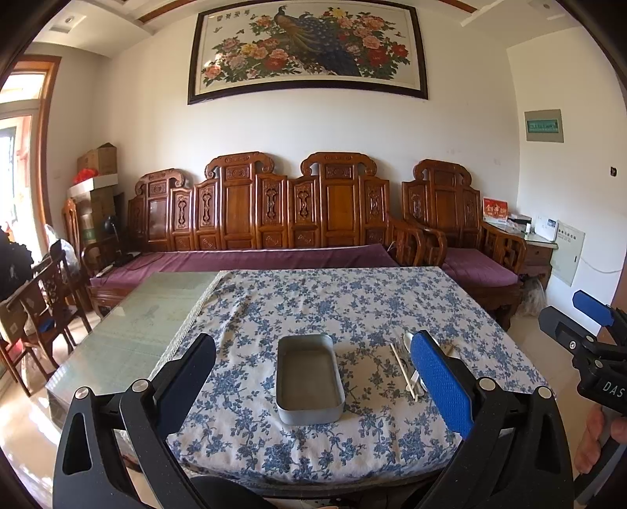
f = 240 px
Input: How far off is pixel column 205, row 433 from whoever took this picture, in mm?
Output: about 335 millimeters
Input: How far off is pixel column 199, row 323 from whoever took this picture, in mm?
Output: about 659 millimeters
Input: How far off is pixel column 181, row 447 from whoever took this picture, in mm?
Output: about 294 millimeters
